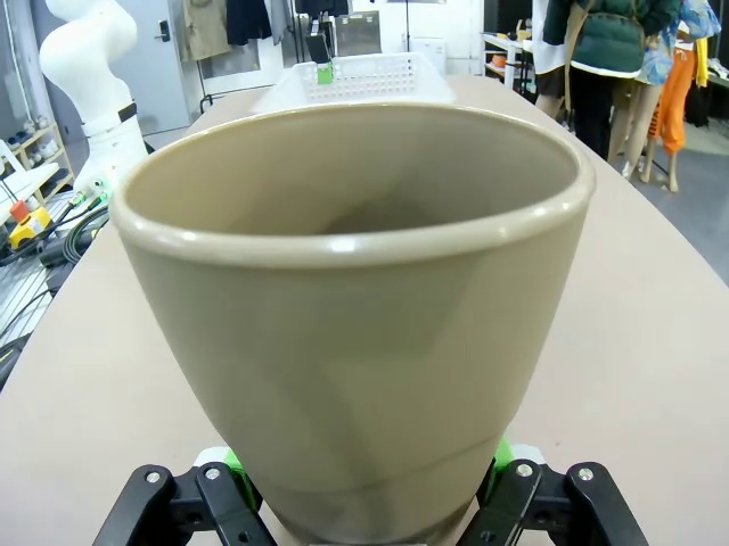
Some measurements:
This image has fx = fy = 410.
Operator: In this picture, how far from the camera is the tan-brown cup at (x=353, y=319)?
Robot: Looks like 5cm.
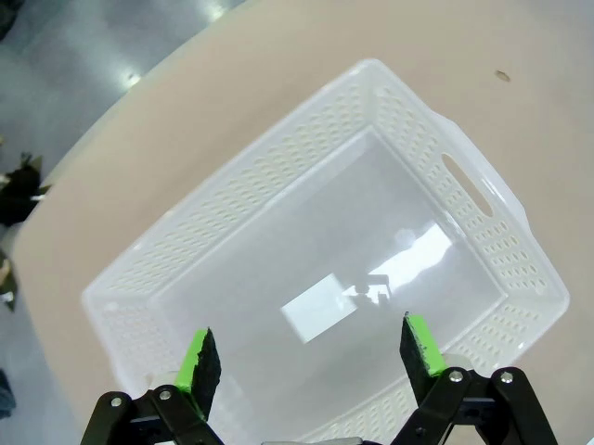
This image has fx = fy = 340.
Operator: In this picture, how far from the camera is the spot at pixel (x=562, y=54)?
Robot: Looks like 24cm.
